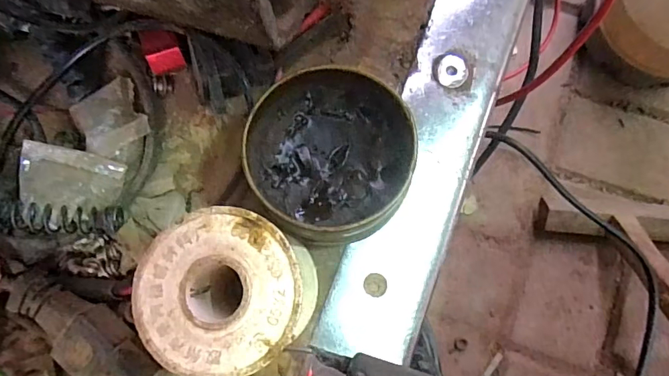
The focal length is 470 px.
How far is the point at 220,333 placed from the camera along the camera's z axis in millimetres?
146

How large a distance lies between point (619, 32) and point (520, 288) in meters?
0.286

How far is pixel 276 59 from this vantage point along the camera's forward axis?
0.676 feet

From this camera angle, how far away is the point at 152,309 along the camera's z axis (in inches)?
5.88

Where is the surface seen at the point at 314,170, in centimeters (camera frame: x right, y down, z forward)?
(-0.8, -0.7, 18.7)

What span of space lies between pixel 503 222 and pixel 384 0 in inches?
14.26

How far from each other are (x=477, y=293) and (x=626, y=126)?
10.01 inches

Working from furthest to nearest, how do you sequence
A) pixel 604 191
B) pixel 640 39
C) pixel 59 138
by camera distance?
pixel 604 191 > pixel 640 39 > pixel 59 138

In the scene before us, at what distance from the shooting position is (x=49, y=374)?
0.196 meters

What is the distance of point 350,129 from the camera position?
7.50 inches

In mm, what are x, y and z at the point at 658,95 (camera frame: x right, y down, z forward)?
(370, -106, 531)

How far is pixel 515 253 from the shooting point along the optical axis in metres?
0.506

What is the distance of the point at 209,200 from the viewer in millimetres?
206

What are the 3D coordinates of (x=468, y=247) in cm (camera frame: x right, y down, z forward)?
(14.8, 6.5, 51.3)

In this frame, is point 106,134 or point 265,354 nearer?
point 265,354

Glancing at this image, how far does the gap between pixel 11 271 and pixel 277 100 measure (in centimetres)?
12.4

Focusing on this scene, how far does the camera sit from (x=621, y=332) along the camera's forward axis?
0.484 m

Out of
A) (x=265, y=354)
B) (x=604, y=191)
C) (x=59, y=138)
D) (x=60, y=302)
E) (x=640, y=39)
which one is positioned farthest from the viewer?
(x=604, y=191)

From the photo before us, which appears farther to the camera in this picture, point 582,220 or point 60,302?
point 582,220

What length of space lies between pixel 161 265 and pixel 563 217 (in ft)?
1.433

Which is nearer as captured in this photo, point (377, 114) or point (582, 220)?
point (377, 114)

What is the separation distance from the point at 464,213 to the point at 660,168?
0.735 feet

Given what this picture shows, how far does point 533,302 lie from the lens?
0.495m
